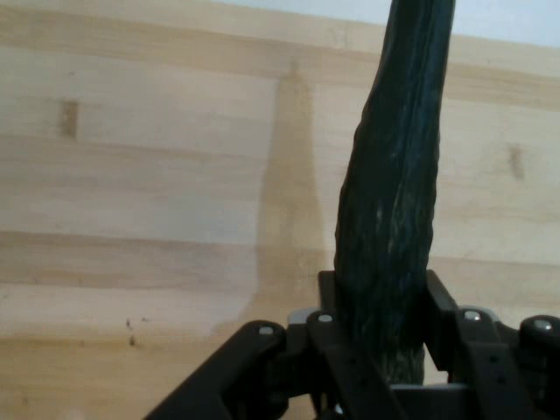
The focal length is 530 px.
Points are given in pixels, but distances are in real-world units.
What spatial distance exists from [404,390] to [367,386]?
14 millimetres

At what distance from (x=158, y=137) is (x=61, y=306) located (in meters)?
0.097

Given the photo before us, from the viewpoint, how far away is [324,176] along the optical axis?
29.3 cm

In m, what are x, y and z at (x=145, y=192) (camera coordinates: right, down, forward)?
(-0.069, -0.009, 0.271)

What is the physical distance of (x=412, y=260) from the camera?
159 millimetres

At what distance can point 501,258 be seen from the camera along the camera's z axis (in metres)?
0.296

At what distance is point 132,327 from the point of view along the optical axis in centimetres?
24.9

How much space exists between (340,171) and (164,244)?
104 mm

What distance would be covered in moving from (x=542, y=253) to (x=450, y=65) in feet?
0.413

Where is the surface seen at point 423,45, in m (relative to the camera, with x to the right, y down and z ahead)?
(0.041, -0.047, 0.152)

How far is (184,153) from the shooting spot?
0.922ft

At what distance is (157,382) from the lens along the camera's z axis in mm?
244

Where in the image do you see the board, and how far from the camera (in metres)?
(131, 202), 0.268 metres

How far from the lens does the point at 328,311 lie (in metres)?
0.144

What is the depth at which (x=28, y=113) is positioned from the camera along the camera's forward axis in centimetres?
27.2

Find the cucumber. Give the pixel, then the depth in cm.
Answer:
[395, 192], 15.5 cm

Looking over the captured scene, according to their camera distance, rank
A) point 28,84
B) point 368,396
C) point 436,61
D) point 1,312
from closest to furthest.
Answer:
point 368,396 → point 436,61 → point 1,312 → point 28,84

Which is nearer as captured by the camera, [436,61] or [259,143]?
[436,61]

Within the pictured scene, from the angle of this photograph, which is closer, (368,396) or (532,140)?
(368,396)
